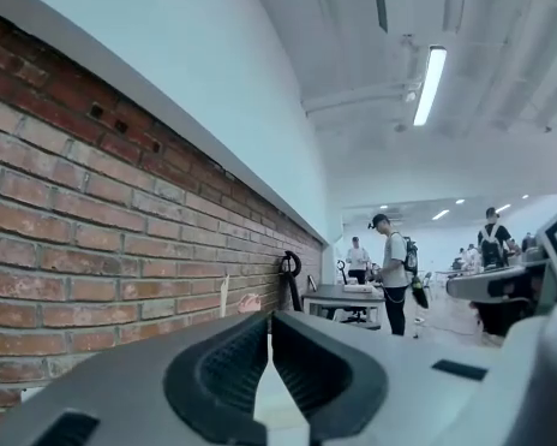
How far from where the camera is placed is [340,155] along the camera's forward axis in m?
3.399

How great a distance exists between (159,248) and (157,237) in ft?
0.103

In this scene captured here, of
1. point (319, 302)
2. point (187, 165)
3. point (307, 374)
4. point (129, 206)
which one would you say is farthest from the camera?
point (319, 302)

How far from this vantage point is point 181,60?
35.4 cm

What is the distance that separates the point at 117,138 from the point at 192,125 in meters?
0.209

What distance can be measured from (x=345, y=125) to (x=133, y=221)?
119.15 inches

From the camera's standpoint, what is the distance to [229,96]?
1.880ft

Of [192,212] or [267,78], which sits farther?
[267,78]

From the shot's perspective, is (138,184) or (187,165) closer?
(138,184)

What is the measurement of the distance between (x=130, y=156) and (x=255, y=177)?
0.492 metres

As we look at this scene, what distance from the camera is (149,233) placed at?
1.389 feet

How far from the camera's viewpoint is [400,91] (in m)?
1.467

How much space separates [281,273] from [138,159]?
1.145 m

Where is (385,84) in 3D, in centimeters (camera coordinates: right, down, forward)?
(112.9, -140.9, 143.0)

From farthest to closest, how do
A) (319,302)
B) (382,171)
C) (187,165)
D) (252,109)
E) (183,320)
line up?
(382,171) > (319,302) > (252,109) > (187,165) > (183,320)

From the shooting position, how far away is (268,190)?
912 millimetres

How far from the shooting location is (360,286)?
1975 mm

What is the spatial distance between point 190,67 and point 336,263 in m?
3.248

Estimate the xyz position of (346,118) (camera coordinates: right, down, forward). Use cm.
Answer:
(103.9, -156.6, 240.3)

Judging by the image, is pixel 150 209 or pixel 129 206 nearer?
pixel 129 206

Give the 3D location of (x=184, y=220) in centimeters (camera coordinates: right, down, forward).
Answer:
(-30.9, -0.7, 54.4)

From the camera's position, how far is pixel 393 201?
9.548ft

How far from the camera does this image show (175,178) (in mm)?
515
